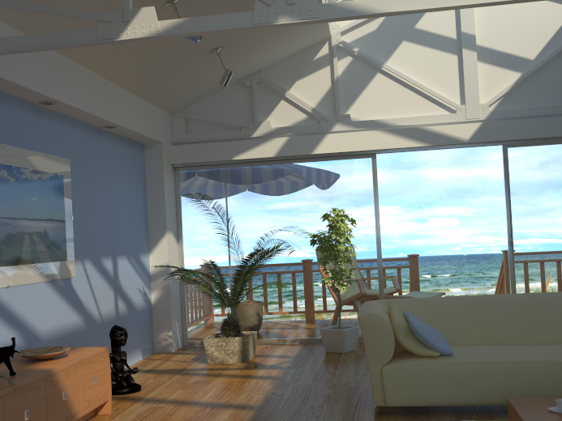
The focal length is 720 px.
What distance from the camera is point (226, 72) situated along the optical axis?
6504 mm

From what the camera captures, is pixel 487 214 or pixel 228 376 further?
pixel 487 214

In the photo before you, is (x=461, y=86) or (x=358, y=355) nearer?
(x=358, y=355)

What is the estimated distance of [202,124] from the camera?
25.8 ft

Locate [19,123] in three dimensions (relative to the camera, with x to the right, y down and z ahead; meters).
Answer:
(-1.80, -0.60, 4.92)

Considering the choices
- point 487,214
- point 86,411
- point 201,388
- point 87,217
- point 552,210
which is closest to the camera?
point 86,411

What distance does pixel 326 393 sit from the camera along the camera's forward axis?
518 cm

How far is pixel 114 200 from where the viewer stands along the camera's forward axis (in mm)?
6612

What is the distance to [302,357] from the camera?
266 inches

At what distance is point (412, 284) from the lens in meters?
9.43

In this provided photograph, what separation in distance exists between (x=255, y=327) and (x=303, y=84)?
8.75ft

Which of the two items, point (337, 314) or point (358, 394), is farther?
point (337, 314)

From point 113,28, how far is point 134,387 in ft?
9.49

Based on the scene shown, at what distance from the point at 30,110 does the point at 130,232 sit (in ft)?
7.01

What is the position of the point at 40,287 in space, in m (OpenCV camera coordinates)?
(-1.72, 0.55, 5.07)

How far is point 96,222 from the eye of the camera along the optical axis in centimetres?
616

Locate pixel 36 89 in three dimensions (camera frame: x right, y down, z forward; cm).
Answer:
(-163, -81, 477)

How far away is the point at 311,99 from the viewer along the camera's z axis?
772 cm

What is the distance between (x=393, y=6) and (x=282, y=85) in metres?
4.18

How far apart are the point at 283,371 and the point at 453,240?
8488 mm

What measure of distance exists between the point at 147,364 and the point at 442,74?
419cm

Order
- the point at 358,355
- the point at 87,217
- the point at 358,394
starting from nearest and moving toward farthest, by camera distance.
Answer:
the point at 358,394, the point at 87,217, the point at 358,355

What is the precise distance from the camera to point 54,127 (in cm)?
546
